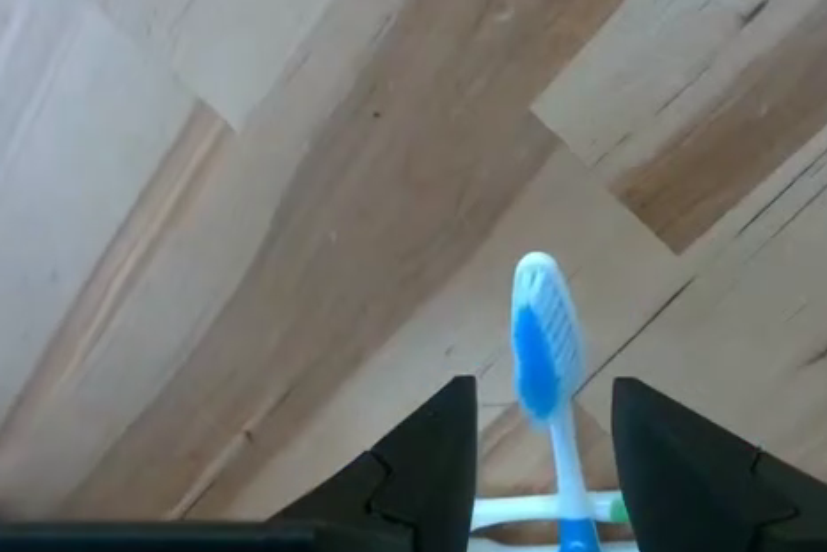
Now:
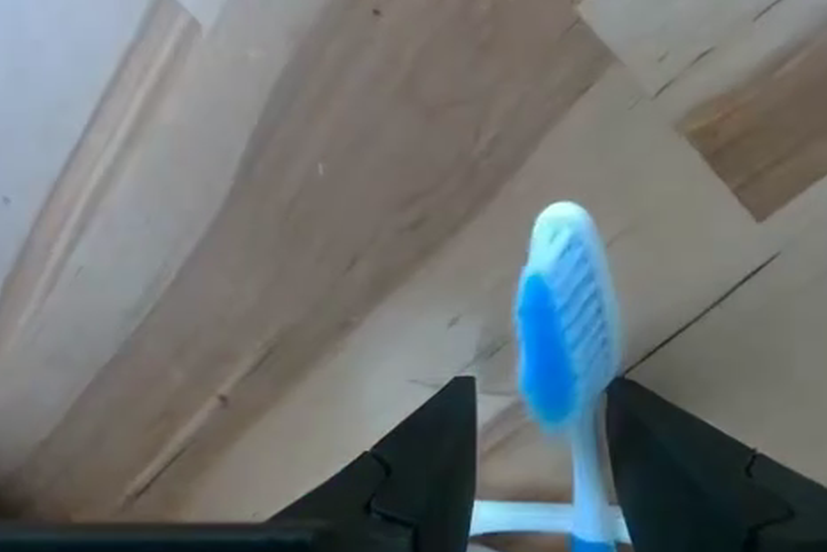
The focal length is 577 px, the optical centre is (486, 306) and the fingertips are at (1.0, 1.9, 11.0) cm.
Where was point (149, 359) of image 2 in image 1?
[182, 403]
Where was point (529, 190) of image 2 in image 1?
[505, 244]
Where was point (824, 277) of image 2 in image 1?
[729, 293]
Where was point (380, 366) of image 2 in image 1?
[389, 392]
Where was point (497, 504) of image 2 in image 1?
[497, 495]
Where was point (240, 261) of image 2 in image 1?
[266, 314]
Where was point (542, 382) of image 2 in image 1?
[533, 385]
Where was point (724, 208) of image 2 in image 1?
[650, 247]
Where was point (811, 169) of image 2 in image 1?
[711, 214]
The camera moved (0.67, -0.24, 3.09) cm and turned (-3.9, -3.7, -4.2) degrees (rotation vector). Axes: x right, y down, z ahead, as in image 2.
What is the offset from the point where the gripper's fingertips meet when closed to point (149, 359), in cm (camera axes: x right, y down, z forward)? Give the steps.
In image 1: (182, 403)
Lens distortion: small
Without the rotation = (182, 403) rotated by (3.9, 3.7, 4.2) degrees = (226, 340)
Parallax in x = 226 - 149 = 77 px
Pixels from centre = 226 - 486 = -260 px
Depth = (focal length * move right - pixels from centre * move ahead) / parallax = (577 * 0.67 - (-260) * 3.09) / 77 = (386.59 - (-803.4)) / 77 = 1189.99 / 77 = 15.5 cm
Right of the camera = (x - centre x) * depth / focal length = (149 - 486) * 15.5 / 577 = -9.1 cm
Down from the camera = (y - centre y) * depth / focal length = (359 - 306) * 15.5 / 577 = 1.4 cm
From the fingertips = (right, down, depth) - fingertips = (-9.1, 1.4, 15.5) - (1.0, 1.9, 11.0) = (-10.1, -0.5, 4.5) cm
Between the fingers? no
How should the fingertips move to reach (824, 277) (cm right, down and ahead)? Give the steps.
In image 1: (729, 293)
Lens distortion: small
Without the rotation = (729, 293) rotated by (3.9, 3.7, 4.2) degrees = (777, 272)
Parallax in x = 777 - 824 = -47 px
Pixels from centre = 777 - 486 = 291 px
Depth = (focal length * move right - pixels from centre * move ahead) / parallax = (577 * 0.67 - 291 * 3.09) / (-47) = (386.59 - 899.19) / (-47) = -512.6 / (-47) = 10.9 cm
Right of the camera = (x - centre x) * depth / focal length = (824 - 486) * 10.9 / 577 = 6.4 cm
Down from the camera = (y - centre y) * depth / focal length = (277 - 306) * 10.9 / 577 = -0.5 cm
From the fingertips = (right, down, depth) - fingertips = (6.4, -0.5, 10.9) - (1.0, 1.9, 11.0) = (5.4, -2.4, -0.1) cm
Between the fingers? no
